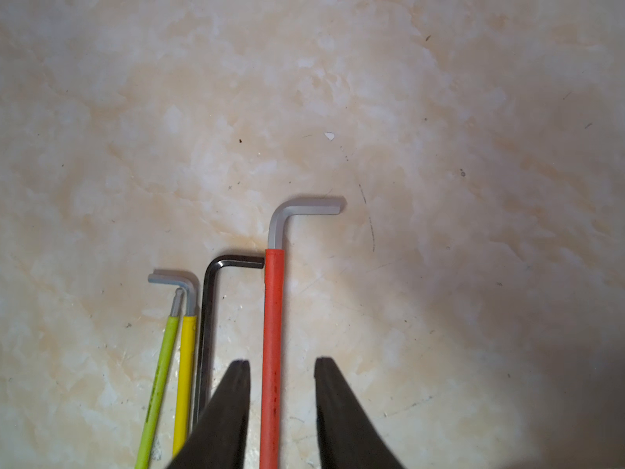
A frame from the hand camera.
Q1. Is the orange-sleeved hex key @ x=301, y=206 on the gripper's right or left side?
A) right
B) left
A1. A

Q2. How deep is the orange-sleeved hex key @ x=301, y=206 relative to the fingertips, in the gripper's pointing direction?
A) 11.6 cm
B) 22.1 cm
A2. A

